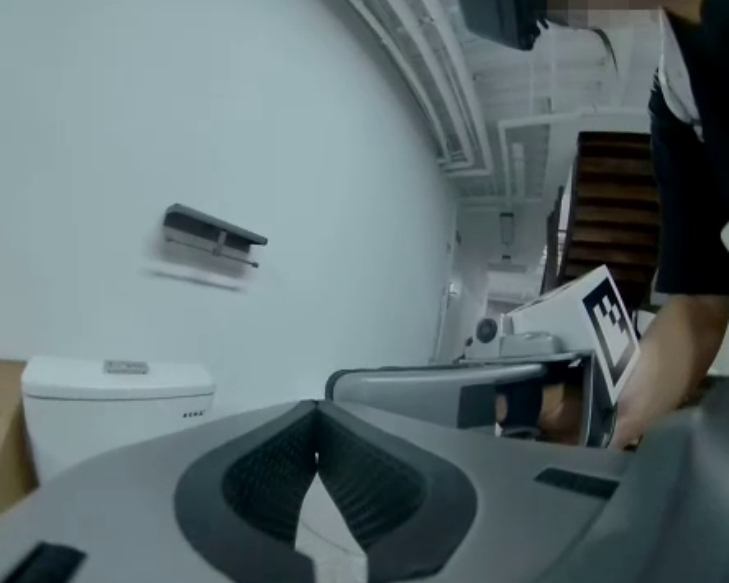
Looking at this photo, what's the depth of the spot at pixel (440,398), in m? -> about 0.106 metres
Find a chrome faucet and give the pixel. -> can't see any chrome faucet
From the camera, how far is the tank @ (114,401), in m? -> about 0.261 metres
